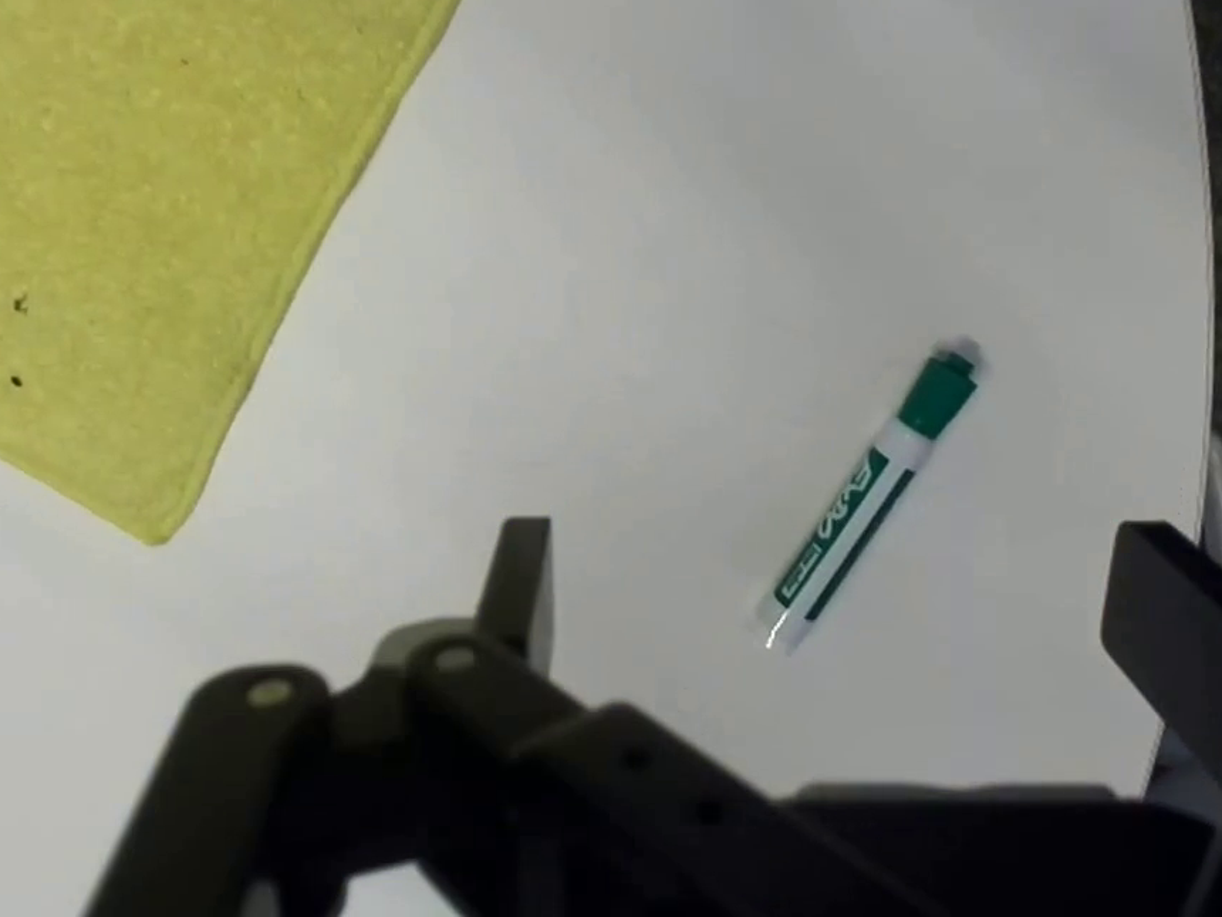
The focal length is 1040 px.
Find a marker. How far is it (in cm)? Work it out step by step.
Position in the image: (860, 512)
Edges: (766, 645), (972, 342)
Apparent size = √((972 − 766)² + (645 − 342)²) = 366 px
True size ≈ 12.9 cm
Distance from the camera = focal length × true size ÷ apparent size = 1040 × 12.9 ÷ 366 = 36.7 cm
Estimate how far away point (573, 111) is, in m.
0.335
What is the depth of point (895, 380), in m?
0.356
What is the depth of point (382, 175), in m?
0.342
